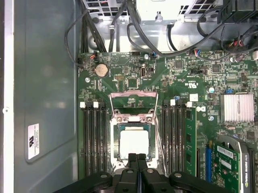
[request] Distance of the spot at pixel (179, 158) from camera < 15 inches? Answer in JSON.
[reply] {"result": true}
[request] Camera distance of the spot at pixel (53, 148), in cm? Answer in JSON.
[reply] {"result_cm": 18.4}
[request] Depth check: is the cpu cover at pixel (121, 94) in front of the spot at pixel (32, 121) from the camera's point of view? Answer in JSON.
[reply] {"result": false}
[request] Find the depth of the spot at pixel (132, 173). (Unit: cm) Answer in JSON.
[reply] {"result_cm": 11.1}
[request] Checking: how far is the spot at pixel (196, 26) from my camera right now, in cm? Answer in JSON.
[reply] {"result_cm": 26.7}
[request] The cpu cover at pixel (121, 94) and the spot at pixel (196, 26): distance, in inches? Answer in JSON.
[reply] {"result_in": 6.8}
